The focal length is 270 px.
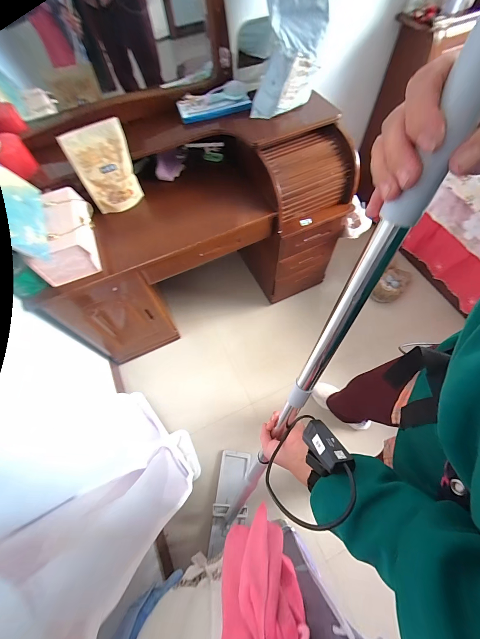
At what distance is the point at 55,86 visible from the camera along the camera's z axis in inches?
41.21

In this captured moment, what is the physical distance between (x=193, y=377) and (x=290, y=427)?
86.9cm

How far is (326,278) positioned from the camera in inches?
53.43

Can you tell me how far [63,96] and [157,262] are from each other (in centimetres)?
86.2

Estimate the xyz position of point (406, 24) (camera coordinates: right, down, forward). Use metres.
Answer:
(0.635, -1.121, 1.020)

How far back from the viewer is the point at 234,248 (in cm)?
95.1

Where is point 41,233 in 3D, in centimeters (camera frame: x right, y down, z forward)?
(-52.0, -22.5, 70.3)

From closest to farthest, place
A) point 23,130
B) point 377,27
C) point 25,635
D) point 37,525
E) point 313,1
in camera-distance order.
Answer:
point 25,635 → point 37,525 → point 313,1 → point 23,130 → point 377,27

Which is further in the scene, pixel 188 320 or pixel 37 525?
pixel 188 320

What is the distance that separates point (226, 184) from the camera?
0.99m

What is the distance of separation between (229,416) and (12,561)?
88.2 cm

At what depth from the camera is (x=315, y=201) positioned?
3.122 ft

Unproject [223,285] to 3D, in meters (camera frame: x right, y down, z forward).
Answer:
(-0.090, -0.187, 1.489)

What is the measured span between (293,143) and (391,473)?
957mm

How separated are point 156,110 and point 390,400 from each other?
117.1 centimetres

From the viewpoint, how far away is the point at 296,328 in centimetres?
136.7

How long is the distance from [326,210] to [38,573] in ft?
3.72

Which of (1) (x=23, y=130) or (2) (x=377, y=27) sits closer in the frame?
(1) (x=23, y=130)

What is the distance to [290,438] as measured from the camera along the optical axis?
0.42 metres

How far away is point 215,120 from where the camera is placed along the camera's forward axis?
93.9 cm

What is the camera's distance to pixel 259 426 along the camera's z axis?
3.787ft

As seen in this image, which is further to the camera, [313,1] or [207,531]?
[207,531]

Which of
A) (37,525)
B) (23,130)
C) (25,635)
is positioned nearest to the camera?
(25,635)
